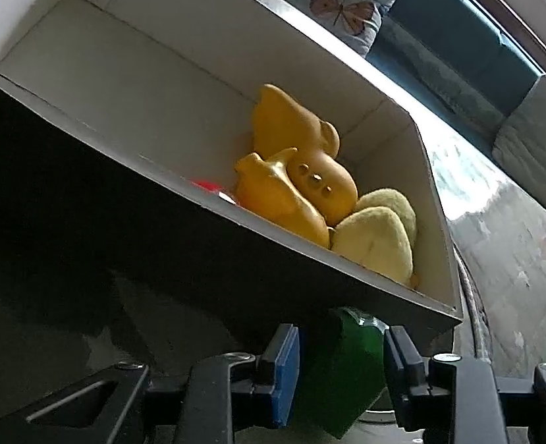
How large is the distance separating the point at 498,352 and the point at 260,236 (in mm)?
285

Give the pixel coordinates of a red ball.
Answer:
(210, 187)

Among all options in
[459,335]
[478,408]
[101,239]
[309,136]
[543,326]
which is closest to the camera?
[478,408]

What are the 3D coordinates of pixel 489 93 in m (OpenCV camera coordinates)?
(0.888, -0.541, 1.844)

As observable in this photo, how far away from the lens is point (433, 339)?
255 millimetres

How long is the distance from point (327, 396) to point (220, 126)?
0.617ft

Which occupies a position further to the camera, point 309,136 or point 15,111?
point 309,136

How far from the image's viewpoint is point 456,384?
0.087 m

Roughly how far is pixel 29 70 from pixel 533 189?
6.737ft

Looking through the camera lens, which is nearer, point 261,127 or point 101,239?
point 101,239

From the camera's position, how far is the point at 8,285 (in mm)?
184

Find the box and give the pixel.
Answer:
[75, 111]

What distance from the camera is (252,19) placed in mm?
317

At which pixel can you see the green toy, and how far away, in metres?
(345, 368), 0.207 metres

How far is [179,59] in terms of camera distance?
333 mm

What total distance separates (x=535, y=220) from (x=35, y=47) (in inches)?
26.23

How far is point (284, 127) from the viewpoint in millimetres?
299

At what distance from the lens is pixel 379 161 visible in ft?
1.242

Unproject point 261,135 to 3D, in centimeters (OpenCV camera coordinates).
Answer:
(-0.8, -5.5, 30.8)

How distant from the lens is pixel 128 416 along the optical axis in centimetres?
7.9
